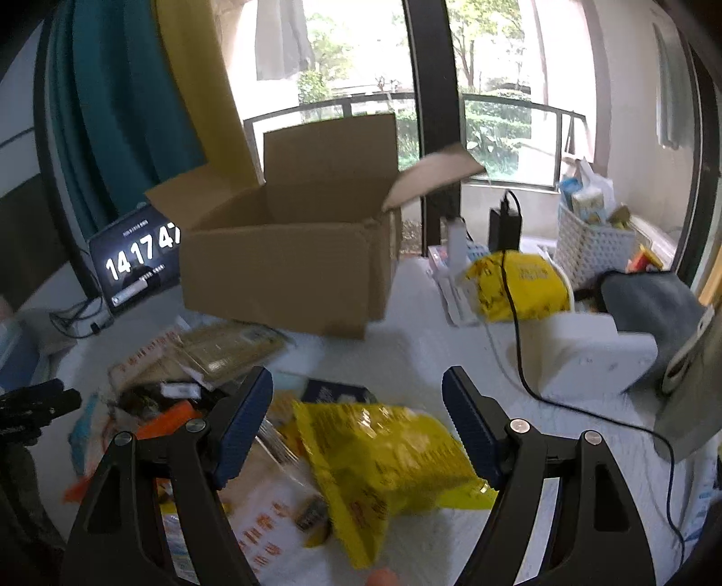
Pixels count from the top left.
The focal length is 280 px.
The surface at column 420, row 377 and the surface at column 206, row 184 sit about 45 centimetres from each other.
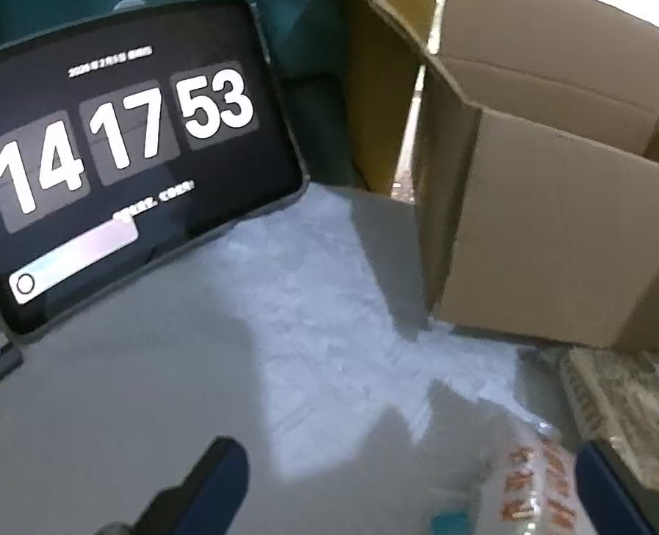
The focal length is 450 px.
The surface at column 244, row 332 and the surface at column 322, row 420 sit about 7 centimetres from each other.
